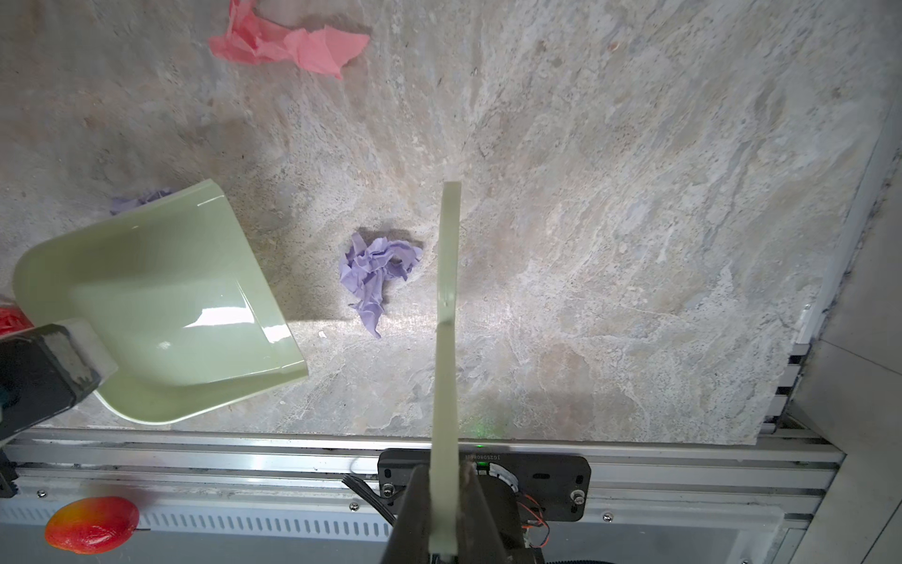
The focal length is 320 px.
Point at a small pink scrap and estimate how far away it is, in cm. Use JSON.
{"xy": [255, 42], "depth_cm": 19.1}
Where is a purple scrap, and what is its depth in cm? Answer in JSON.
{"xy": [377, 263], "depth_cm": 23.3}
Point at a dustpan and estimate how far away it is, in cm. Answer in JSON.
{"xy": [158, 273], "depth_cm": 21.4}
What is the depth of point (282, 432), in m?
0.312
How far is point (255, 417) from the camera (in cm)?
30.8
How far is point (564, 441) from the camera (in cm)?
28.3
